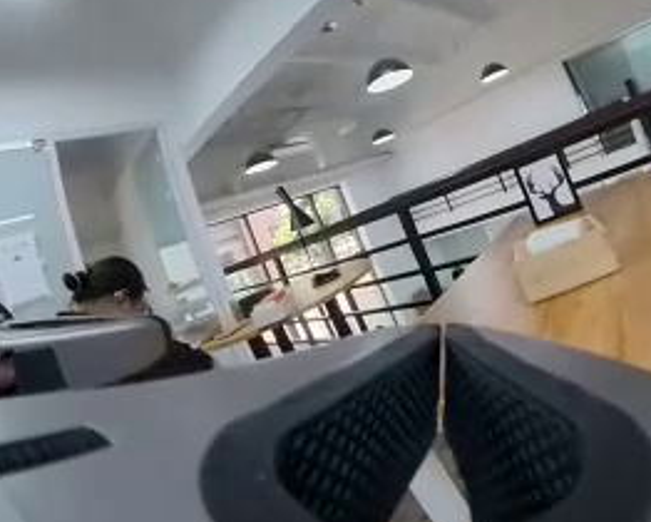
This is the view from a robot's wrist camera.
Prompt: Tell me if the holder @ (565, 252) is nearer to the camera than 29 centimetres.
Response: nope

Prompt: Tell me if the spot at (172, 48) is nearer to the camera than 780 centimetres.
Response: yep

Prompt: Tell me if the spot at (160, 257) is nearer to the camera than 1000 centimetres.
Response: yep

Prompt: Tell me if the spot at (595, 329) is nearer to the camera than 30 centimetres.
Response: nope

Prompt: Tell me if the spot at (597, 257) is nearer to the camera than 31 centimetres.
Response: nope

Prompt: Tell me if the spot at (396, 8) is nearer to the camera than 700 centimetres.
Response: yep

